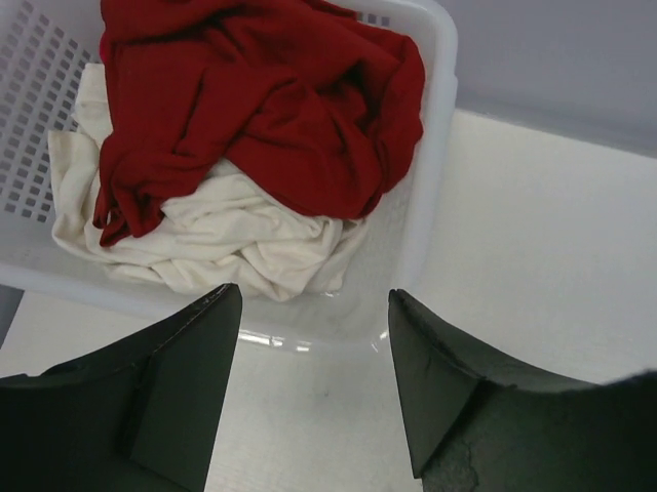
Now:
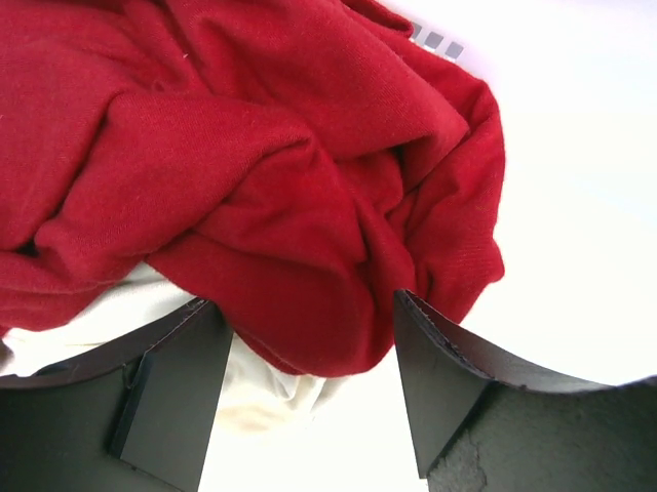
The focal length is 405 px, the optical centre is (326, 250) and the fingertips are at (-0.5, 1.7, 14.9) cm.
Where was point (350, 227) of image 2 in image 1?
[327, 123]
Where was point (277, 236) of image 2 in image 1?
[287, 129]
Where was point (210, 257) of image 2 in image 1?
[253, 146]
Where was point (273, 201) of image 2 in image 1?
[280, 111]
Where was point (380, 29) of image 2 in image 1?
[336, 17]
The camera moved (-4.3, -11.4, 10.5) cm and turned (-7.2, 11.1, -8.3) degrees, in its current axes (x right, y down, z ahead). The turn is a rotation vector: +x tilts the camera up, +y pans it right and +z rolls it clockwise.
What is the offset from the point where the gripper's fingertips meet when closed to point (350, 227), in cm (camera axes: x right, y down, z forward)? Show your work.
Match in image 1: (327, 123)
Lens distortion: small
With the camera's turn undone = (327, 123) rotated by (7.2, -11.1, 8.3) degrees = (269, 58)
Parallax in y = 58 - 227 = -169 px
Pixels from centre = 58 - 250 = -192 px
Depth = (focal length · move down - pixels from centre · move ahead) / parallax = (405 · (-11.4) - (-192) · 10.5) / (-169) = (-4617 - (-2016)) / (-169) = -2601 / (-169) = 15.4 cm
Right of the camera = (x - centre x) · depth / focal length = (350 - 326) · 15.4 / 405 = 0.9 cm
Down from the camera = (y - centre y) · depth / focal length = (227 - 250) · 15.4 / 405 = -0.9 cm
Offset = (right, down, depth) - fingertips = (0.9, -0.9, 15.4) - (-0.5, 1.7, 14.9) = (1.4, -2.6, 0.5) cm
Would the fingertips close on that exact spot? no
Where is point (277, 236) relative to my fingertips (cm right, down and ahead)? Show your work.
Match in image 1: (287, 129)
Lens distortion: small
With the camera's turn undone = (287, 129) rotated by (7.2, -11.1, 8.3) degrees = (225, 55)
Parallax in y = 55 - 236 = -181 px
Pixels from centre = 55 - 250 = -195 px
Depth = (focal length · move down - pixels from centre · move ahead) / parallax = (405 · (-11.4) - (-195) · 10.5) / (-181) = (-4617 - (-2047.5)) / (-181) = -2569.5 / (-181) = 14.2 cm
Right of the camera = (x - centre x) · depth / focal length = (277 - 326) · 14.2 / 405 = -1.7 cm
Down from the camera = (y - centre y) · depth / focal length = (236 - 250) · 14.2 / 405 = -0.5 cm
Offset = (right, down, depth) - fingertips = (-1.7, -0.5, 14.2) - (-0.5, 1.7, 14.9) = (-1.2, -2.2, -0.7) cm
Would the fingertips close on that exact spot? no
